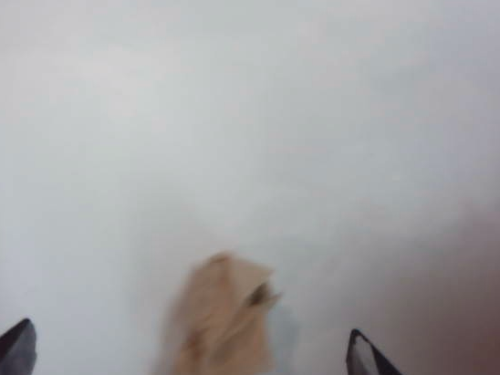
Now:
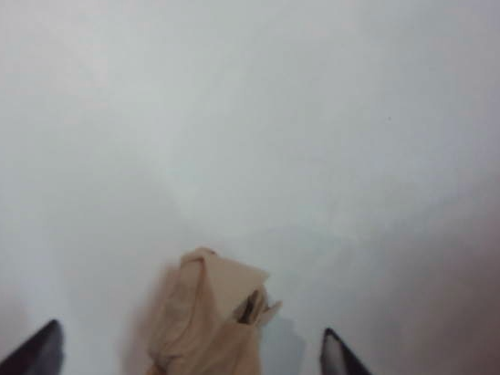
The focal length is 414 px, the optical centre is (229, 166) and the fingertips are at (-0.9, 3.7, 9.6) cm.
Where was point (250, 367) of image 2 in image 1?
[258, 339]
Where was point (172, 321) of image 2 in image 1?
[202, 304]
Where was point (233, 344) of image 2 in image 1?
[247, 320]
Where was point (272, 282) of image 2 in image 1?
[276, 277]
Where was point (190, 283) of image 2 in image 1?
[214, 277]
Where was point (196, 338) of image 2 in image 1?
[221, 316]
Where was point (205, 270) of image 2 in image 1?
[227, 266]
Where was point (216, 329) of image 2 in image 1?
[236, 309]
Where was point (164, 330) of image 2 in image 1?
[196, 311]
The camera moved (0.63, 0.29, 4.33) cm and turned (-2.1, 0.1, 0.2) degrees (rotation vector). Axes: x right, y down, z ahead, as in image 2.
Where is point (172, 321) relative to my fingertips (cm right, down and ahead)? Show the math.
Same point in image 1: (202, 304)
Lens distortion: small
Corrected for the turn = (202, 304) rotated by (2.1, -0.1, -0.2) degrees = (202, 287)
Disparity in y = 287 - 321 = -34 px
Pixels from centre = 287 - 166 = 121 px
Depth = (focal length × move down - pixels from centre × move ahead) / disparity = (414 × 0.29 - 121 × 4.33) / (-34) = (120.06 - 523.93) / (-34) = -403.87 / (-34) = 11.9 cm
Right of the camera = (x - centre x) × depth / focal length = (172 - 229) × 11.9 / 414 = -1.6 cm
Down from the camera = (y - centre y) × depth / focal length = (321 - 166) × 11.9 / 414 = 4.5 cm
Offset = (right, down, depth) - fingertips = (-1.6, 4.5, 11.9) - (-0.9, 3.7, 9.6) = (-0.7, 0.8, 2.3) cm
Between the fingers? no
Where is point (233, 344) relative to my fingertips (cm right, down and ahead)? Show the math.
Same point in image 1: (247, 320)
Lens distortion: small
Corrected for the turn = (247, 320) rotated by (2.1, -0.1, -0.2) degrees = (247, 303)
Disparity in y = 303 - 344 = -41 px
Pixels from centre = 303 - 166 = 137 px
Depth = (focal length × move down - pixels from centre × move ahead) / disparity = (414 × 0.29 - 137 × 4.33) / (-41) = (120.06 - 593.21) / (-41) = -473.15 / (-41) = 11.5 cm
Right of the camera = (x - centre x) × depth / focal length = (233 - 229) × 11.5 / 414 = 0.1 cm
Down from the camera = (y - centre y) × depth / focal length = (344 - 166) × 11.5 / 414 = 4.9 cm
Offset = (right, down, depth) - fingertips = (0.1, 4.9, 11.5) - (-0.9, 3.7, 9.6) = (1.0, 1.2, 1.9) cm
Between the fingers? no
